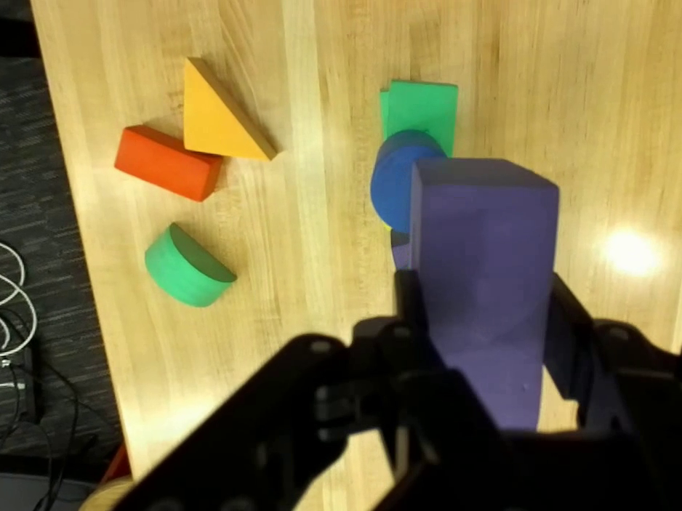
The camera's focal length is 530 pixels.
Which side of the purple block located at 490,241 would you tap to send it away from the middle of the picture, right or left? Left
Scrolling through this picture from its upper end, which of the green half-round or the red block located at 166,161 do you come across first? The red block
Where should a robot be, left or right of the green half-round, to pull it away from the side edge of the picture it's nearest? Right
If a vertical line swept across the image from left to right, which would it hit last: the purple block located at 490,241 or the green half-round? The purple block
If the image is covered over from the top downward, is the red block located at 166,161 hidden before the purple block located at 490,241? Yes
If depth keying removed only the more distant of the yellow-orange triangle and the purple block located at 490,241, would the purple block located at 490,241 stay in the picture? Yes
